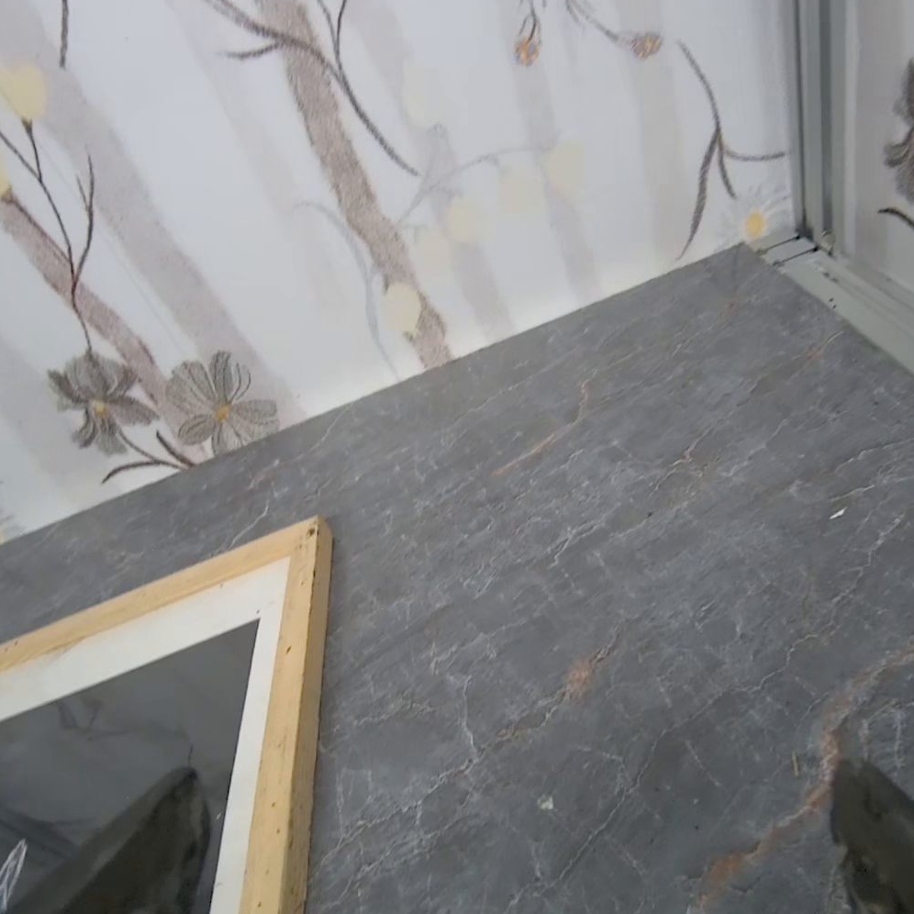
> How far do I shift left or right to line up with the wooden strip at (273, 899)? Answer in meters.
0.10 meters to the left, roughly.
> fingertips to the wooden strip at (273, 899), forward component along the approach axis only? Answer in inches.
4 inches in the pointing direction.
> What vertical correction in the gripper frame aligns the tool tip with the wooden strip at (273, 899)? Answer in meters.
Shift 0.19 meters down.
